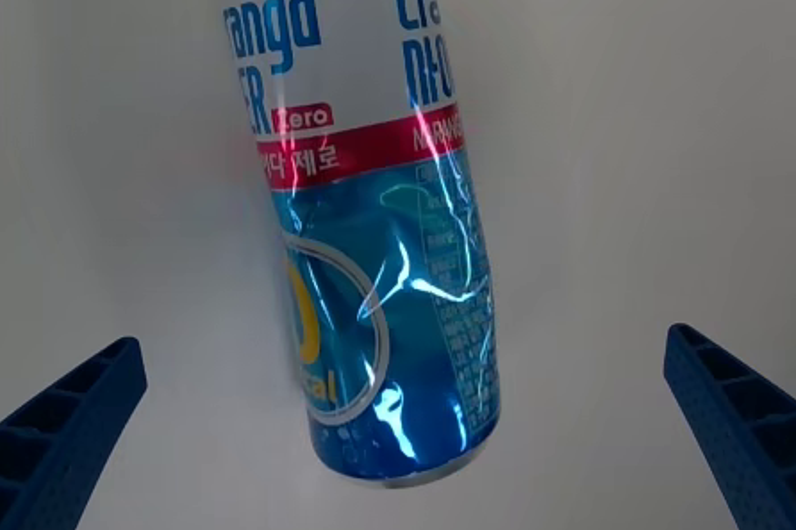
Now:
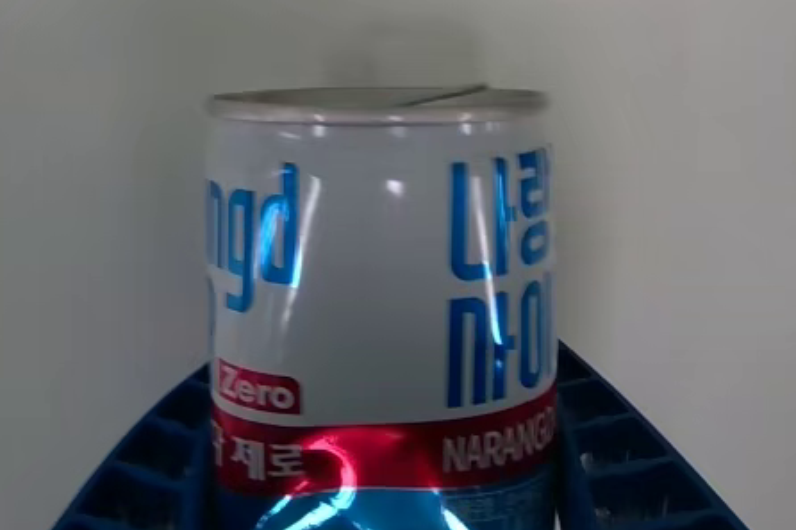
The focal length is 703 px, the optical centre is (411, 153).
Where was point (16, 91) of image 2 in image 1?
out of view
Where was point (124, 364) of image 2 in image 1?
[167, 165]
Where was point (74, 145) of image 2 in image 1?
[120, 12]
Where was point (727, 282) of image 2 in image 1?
[576, 95]
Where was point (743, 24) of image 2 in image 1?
out of view
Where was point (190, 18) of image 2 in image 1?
out of view
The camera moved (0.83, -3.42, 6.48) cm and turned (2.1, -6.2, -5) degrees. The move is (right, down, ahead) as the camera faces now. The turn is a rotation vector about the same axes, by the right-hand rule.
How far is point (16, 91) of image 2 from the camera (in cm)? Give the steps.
Match in image 1: out of view, so can't triangulate
Estimated depth ≈ 12.3 cm
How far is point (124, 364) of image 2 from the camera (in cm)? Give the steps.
Match in image 1: (167, 165)
Lens distortion: small
Corrected for the turn = (167, 165) rotated by (-2.1, 6.2, 5) degrees = (248, 173)
Parallax in y = 173 - 364 = -191 px
Pixels from centre = 173 - 153 = 20 px
Depth = (focal length × move down - pixels from centre × move ahead) / parallax = (703 × (-3.42) - 20 × 6.48) / (-191) = (-2404.26 - 129.6) / (-191) = -2533.86 / (-191) = 13.3 cm
